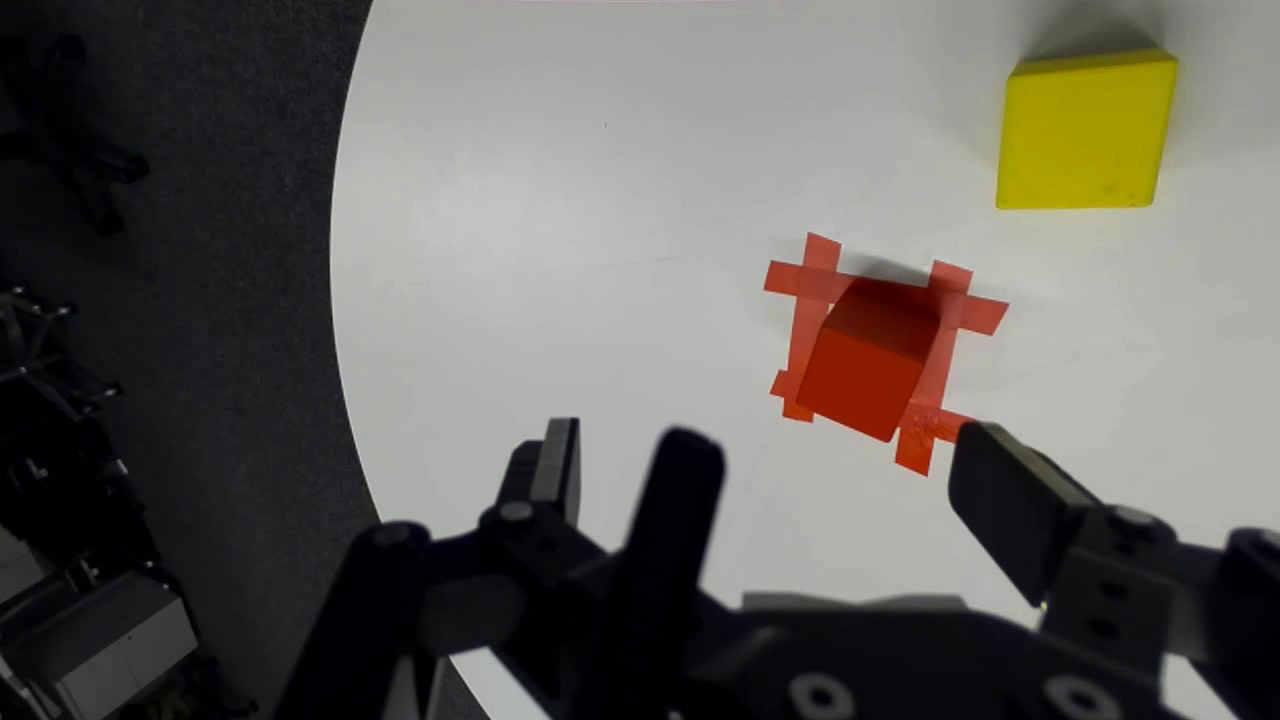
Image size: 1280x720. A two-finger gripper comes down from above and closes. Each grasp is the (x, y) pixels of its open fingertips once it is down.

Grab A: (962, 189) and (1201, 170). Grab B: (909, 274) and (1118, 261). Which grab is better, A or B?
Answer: A

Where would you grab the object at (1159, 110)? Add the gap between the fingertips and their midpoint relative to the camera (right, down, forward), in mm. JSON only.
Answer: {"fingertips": [[977, 131], [1196, 118]], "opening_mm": 72, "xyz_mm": [177, -92, 270]}

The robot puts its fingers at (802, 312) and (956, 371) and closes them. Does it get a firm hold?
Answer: Yes

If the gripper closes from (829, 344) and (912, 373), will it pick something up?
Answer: No

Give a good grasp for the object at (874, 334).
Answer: [[803, 335], [942, 384]]

